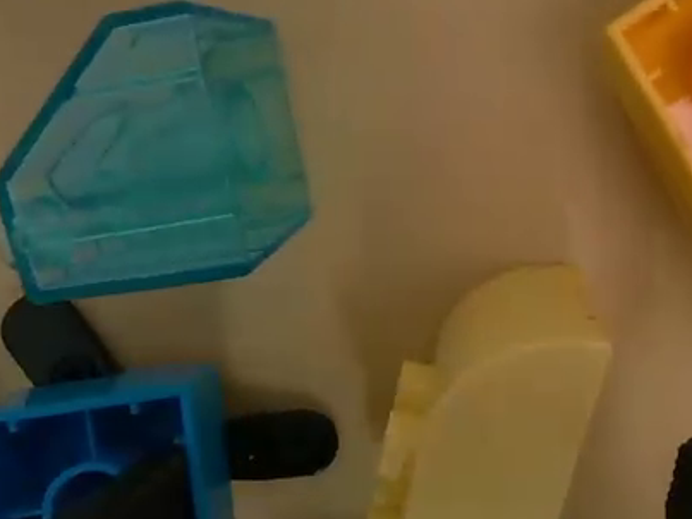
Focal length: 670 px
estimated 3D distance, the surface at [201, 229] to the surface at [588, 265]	2.4 in
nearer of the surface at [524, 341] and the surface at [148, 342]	The surface at [524, 341]
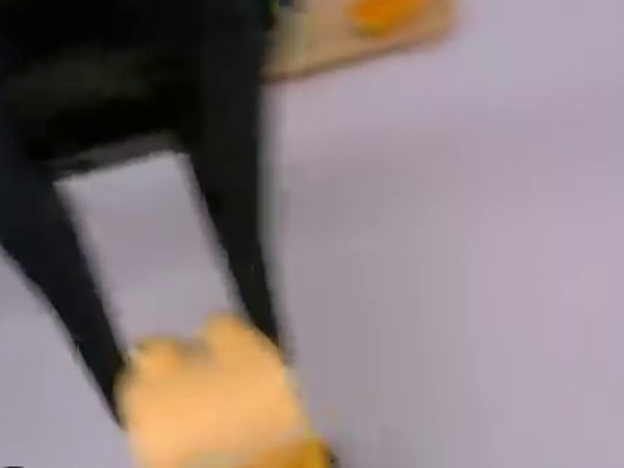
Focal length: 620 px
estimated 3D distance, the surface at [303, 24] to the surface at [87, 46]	16.8 in
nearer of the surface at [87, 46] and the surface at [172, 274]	The surface at [87, 46]
